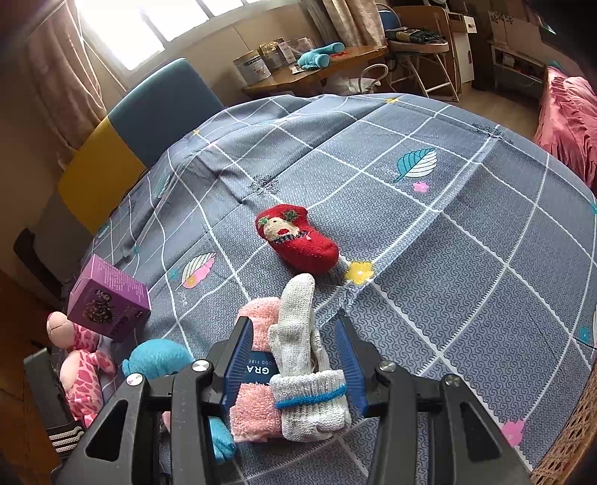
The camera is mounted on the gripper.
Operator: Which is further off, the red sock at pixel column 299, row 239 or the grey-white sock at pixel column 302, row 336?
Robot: The red sock.
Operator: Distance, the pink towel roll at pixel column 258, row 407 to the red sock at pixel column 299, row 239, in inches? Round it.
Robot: 6 in.
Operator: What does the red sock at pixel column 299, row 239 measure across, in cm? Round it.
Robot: 5 cm.
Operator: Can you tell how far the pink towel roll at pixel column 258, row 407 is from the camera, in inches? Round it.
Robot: 5 in.
